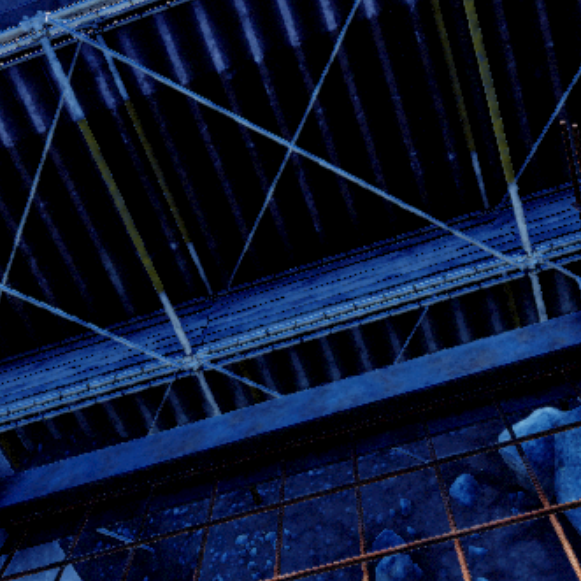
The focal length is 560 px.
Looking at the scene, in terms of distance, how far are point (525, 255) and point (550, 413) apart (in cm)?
184

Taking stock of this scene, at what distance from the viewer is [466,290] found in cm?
628

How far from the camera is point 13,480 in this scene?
4.41 metres

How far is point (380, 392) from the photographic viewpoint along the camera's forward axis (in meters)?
3.75

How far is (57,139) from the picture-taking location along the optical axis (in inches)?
289

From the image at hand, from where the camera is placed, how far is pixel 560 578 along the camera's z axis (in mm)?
5743

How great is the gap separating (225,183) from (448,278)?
3.20 metres

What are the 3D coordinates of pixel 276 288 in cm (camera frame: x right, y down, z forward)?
(-18, -7, 771)

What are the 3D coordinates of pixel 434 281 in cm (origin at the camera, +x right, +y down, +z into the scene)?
(161, -13, 625)

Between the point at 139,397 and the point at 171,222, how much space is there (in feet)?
9.62

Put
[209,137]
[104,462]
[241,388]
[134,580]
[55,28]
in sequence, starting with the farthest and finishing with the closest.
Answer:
[241,388], [134,580], [209,137], [55,28], [104,462]

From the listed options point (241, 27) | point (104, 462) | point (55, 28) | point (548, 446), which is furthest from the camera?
point (241, 27)

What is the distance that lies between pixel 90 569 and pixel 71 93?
6.07 meters

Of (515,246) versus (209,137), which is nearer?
(515,246)

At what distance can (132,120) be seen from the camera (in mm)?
7009

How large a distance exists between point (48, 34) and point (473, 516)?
6.66m

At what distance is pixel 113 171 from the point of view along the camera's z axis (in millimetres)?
7529

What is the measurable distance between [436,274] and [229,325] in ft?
8.62

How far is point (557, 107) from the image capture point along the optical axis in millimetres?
6800

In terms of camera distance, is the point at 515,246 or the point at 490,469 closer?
the point at 515,246

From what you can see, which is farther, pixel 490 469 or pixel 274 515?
pixel 274 515

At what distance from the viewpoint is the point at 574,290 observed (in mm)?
8187

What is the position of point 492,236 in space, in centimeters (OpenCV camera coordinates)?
(247, -69, 675)
